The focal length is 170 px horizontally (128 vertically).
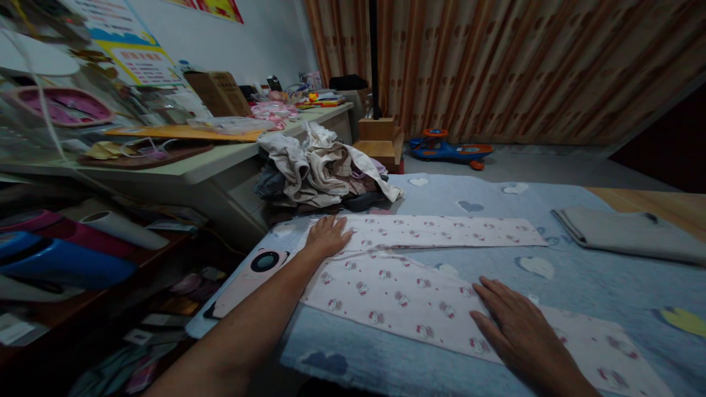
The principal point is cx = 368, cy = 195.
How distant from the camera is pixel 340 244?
0.42 metres

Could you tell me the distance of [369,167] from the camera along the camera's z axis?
483mm

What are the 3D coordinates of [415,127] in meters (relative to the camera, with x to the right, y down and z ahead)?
(0.518, -0.991, 1.872)

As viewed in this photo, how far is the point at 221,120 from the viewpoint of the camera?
1.590ft

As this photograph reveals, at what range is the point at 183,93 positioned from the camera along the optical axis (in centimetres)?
67.2

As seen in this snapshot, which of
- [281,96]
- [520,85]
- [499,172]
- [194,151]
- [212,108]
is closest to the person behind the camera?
[194,151]

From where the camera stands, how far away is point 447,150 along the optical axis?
1.79 m

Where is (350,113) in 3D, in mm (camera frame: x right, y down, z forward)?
(-121, -790, 1242)

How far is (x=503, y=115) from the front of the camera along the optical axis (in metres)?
1.65

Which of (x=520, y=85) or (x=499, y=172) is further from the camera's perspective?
(x=499, y=172)

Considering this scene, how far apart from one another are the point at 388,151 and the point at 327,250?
663mm

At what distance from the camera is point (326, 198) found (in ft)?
1.61

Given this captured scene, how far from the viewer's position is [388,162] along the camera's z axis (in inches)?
31.53

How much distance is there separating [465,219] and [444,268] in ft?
0.67

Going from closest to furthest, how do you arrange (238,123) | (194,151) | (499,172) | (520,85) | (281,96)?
(194,151) < (238,123) < (281,96) < (520,85) < (499,172)

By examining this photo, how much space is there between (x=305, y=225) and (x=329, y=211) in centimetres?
8.8

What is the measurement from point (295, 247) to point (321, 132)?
0.43m

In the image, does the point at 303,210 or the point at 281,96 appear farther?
the point at 281,96

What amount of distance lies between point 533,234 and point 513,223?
0.170ft

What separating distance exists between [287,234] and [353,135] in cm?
116.3

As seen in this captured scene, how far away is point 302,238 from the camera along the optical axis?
0.46 metres

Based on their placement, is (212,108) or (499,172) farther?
(499,172)

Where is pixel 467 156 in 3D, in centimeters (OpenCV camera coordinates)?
(97.9, -51.7, 168.8)
